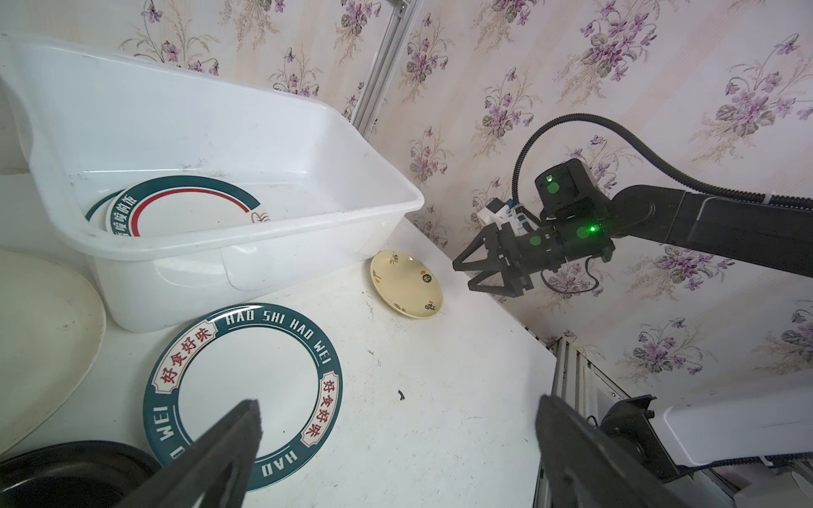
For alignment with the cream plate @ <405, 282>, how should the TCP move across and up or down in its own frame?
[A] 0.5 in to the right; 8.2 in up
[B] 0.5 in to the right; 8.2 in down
[B]
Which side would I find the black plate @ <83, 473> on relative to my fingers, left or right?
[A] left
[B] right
[A]
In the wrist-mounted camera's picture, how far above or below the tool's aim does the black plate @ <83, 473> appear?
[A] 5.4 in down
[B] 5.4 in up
[A]
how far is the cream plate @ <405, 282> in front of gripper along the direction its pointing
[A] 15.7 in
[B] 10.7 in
[A]
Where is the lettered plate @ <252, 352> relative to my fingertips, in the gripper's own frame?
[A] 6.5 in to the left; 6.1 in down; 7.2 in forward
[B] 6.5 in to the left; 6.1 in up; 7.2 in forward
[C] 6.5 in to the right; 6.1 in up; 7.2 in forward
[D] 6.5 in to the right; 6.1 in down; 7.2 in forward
[A]
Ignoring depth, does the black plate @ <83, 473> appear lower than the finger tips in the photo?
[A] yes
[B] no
[A]
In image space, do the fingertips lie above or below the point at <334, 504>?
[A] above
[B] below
[A]
